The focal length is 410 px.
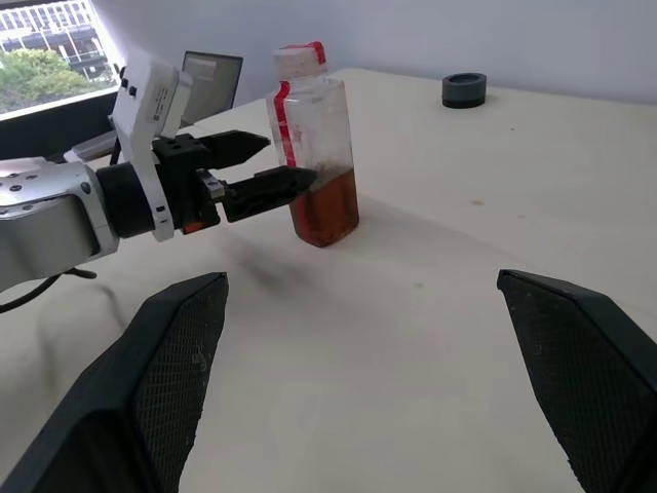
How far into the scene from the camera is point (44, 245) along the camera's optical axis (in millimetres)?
230

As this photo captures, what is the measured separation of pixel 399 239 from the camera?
0.356m

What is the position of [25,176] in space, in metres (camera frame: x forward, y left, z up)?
(0.250, 0.188, 0.044)

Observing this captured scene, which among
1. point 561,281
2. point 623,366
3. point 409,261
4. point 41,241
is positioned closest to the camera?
point 623,366

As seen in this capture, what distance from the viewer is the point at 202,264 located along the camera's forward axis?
0.366 m

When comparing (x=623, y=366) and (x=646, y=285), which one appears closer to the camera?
(x=623, y=366)

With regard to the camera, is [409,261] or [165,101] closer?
[165,101]

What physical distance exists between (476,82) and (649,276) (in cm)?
40.6

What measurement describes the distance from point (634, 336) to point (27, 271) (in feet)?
0.921

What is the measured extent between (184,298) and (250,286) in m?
0.257

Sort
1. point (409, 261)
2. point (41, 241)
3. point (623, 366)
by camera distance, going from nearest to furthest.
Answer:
1. point (623, 366)
2. point (41, 241)
3. point (409, 261)

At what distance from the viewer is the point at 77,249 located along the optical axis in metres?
0.244

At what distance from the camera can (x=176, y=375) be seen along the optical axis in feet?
0.227

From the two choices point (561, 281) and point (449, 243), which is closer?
point (561, 281)

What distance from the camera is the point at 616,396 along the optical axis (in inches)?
2.44

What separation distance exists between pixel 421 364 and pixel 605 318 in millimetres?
188

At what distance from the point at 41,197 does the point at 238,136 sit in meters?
0.155

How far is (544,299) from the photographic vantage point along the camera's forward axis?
8.2 centimetres

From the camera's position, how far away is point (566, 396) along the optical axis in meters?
0.074

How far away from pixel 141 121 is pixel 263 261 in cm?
16.1

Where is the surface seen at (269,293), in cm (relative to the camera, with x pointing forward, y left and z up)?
(32.0, 4.3, -3.8)

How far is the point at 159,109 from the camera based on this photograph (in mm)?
235

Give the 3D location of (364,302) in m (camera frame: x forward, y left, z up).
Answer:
(0.297, -0.031, -0.042)
